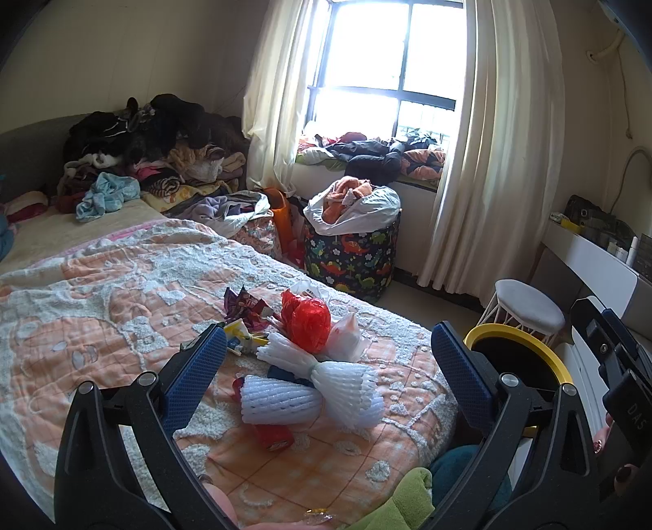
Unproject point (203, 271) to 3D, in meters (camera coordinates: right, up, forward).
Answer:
(-0.254, -0.025, 0.477)

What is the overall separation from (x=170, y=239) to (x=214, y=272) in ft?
0.77

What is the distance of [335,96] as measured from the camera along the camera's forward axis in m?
2.14

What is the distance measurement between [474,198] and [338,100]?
1.74m

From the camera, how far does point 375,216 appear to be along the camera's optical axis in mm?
1162

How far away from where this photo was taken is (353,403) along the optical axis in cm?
19.0

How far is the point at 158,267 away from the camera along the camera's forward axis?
1.544 ft

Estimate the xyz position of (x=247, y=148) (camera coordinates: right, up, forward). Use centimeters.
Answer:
(-60.5, 85.5, 173.7)

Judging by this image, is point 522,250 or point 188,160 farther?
point 188,160

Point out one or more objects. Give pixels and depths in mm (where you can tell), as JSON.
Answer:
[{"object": "window sill", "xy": [375, 150]}, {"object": "red plastic bag", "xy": [308, 321], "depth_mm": 268}, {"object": "red packet", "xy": [273, 436], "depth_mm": 189}, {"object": "purple wrapper", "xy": [244, 304], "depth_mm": 341}, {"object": "orange bed blanket", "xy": [102, 309]}]

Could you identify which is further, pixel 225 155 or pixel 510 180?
pixel 225 155

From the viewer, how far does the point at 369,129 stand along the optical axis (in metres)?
2.10

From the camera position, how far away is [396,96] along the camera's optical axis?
1872 mm

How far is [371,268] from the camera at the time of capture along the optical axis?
127.4 centimetres

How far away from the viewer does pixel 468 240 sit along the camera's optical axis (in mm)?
1218

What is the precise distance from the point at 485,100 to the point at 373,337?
1344 mm

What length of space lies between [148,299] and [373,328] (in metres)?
0.40
